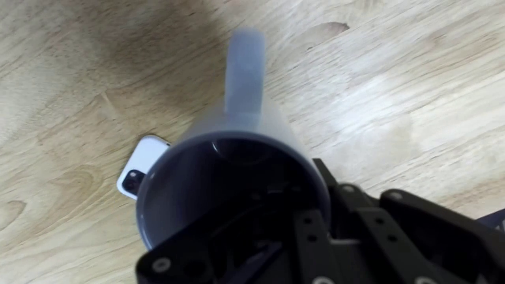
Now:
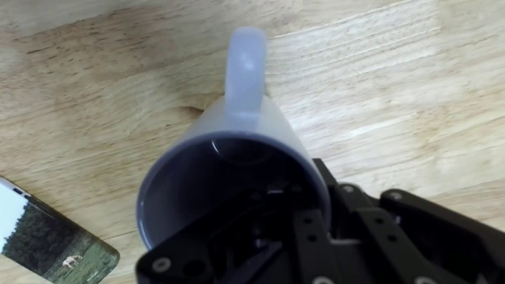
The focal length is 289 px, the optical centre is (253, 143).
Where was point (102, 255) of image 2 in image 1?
hidden
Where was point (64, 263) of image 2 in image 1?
hidden
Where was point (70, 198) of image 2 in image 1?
hidden
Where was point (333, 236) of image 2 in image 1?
on the gripper
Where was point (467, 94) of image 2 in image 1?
out of view
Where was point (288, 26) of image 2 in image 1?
out of view
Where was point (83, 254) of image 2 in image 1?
hidden
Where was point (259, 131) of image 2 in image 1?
moved
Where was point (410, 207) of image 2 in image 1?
on the gripper
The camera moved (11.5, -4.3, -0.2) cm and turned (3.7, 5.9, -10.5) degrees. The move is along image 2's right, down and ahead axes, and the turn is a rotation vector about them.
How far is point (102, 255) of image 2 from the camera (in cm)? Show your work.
Match in image 1: hidden, so can't triangulate
Depth by eye ≈ 30.9 cm
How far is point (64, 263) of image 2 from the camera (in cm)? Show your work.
Match in image 1: hidden, so can't triangulate
Depth by eye ≈ 30.8 cm
